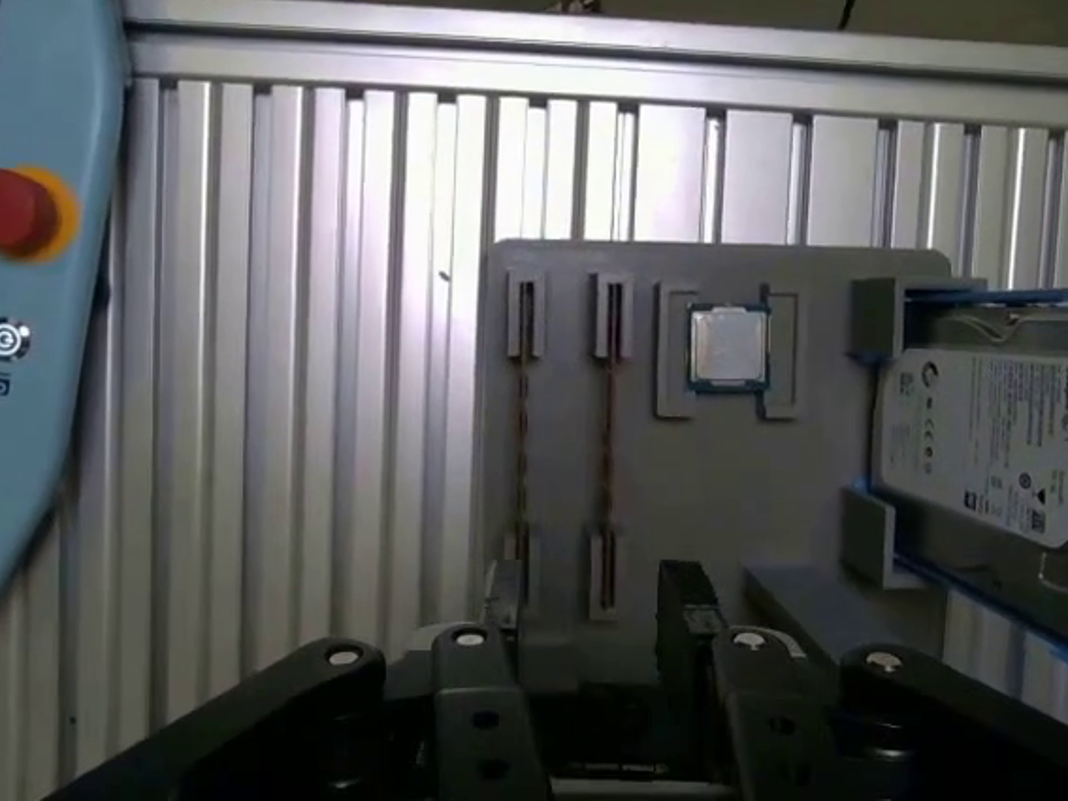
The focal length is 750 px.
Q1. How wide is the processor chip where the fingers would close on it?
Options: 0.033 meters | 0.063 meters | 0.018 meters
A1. 0.033 meters

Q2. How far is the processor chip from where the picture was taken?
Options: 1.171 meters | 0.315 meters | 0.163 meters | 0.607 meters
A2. 0.315 meters

